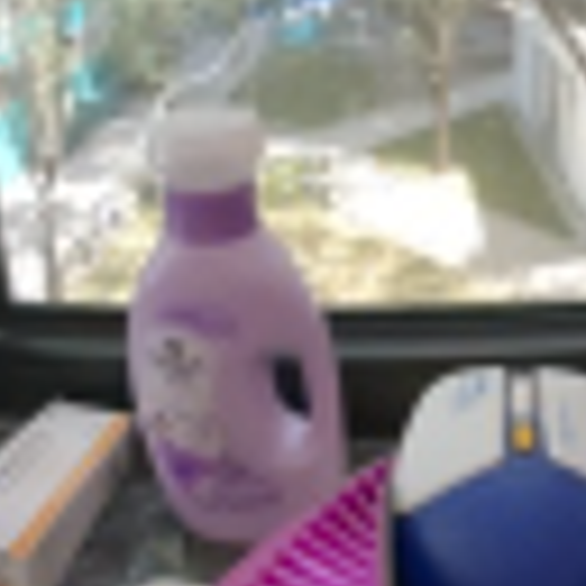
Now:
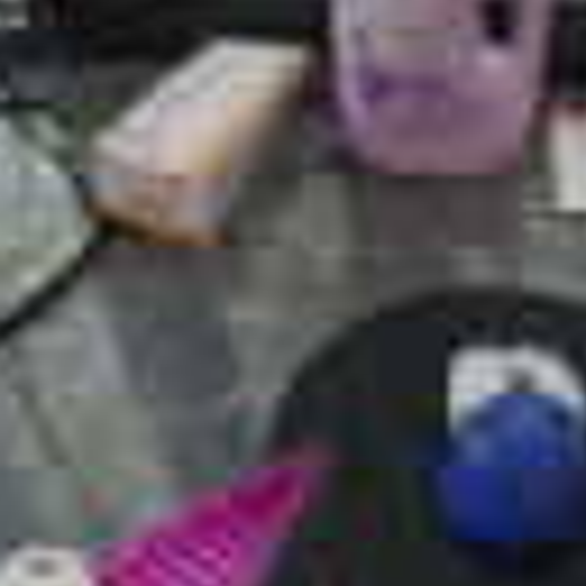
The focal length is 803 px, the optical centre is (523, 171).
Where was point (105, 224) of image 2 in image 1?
out of view
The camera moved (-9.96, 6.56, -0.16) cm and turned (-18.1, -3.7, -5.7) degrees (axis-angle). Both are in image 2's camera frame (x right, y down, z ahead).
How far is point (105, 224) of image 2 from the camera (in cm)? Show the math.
Same point in image 1: out of view, so can't triangulate
Depth ≈ 44.2 cm
